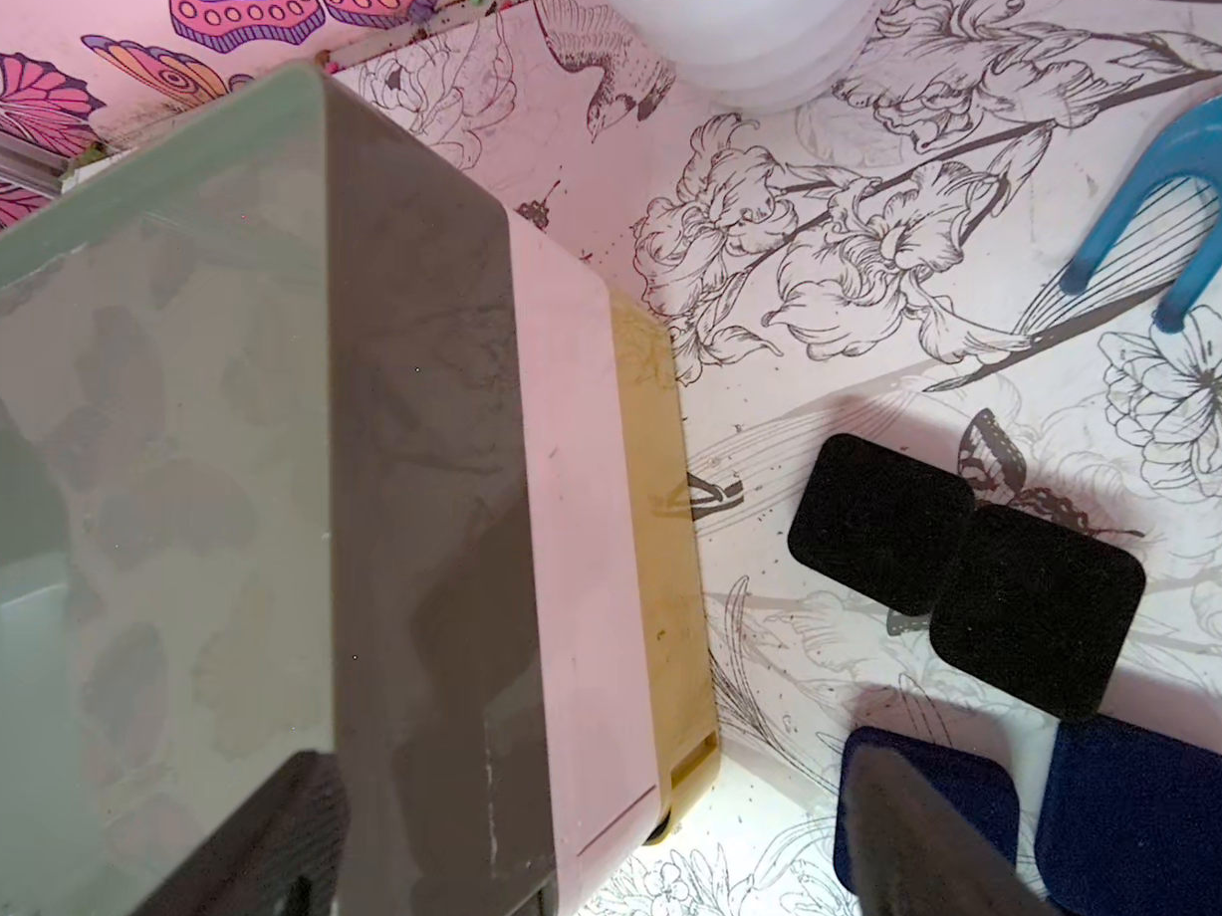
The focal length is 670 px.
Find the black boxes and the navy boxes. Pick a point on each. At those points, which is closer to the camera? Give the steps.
Black boxes: at (881, 516), depth ≈ 25.9 cm
Navy boxes: at (1153, 832), depth ≈ 21.4 cm
Depths: 21.4 < 25.9
Closer: navy boxes
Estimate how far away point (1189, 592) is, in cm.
23.3
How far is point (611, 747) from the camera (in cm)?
20.5
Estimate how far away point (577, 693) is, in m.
0.194
